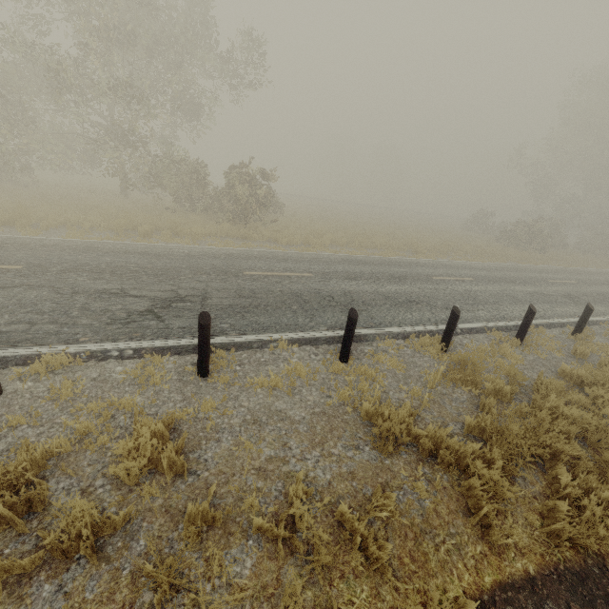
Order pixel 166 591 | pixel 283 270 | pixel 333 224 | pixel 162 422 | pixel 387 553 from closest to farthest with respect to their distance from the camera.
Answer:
pixel 166 591
pixel 387 553
pixel 162 422
pixel 283 270
pixel 333 224

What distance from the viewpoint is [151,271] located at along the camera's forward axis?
8.06 metres

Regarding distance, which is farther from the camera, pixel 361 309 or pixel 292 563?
pixel 361 309

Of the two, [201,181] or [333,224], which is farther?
[333,224]

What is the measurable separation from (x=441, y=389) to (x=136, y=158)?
18.1 meters

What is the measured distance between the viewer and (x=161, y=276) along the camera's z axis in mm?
7852

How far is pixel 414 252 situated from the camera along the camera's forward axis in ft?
60.0

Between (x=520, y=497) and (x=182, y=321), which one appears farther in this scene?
(x=182, y=321)

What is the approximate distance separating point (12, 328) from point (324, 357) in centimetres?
523

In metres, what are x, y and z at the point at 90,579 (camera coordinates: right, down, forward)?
(-1.68, 2.16, 2.39)

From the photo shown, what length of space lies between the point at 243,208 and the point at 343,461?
15073 millimetres

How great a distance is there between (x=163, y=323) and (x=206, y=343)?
5.74ft

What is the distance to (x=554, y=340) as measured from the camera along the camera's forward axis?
8.46 m

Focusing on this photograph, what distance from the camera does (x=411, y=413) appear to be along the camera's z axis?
4.53 metres

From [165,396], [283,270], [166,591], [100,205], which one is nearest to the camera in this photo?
[166,591]

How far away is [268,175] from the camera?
16.6 m

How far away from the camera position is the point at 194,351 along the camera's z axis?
5.32 metres

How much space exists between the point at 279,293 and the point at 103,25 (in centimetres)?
1391

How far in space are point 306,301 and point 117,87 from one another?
13.8 metres

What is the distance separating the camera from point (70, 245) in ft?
30.5

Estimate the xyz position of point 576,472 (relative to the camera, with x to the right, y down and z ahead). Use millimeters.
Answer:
(3536, 2186, 3963)
